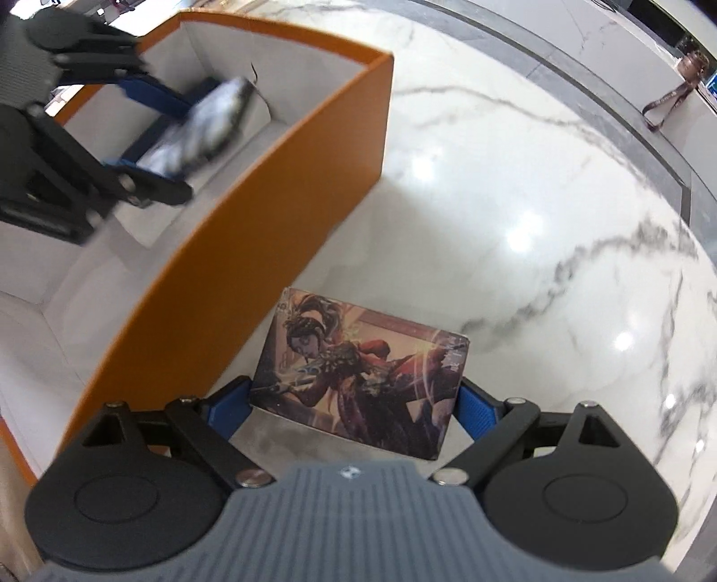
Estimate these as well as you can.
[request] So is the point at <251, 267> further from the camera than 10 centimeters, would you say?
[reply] Yes.
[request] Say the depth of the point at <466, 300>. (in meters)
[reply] 0.223 meters.
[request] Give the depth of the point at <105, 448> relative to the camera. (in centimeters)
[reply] 5.3 centimeters.
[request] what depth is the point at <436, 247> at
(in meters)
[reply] 0.233 meters.
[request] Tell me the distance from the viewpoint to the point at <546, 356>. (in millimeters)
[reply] 212 millimeters.
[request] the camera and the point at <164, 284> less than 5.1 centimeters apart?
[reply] No.
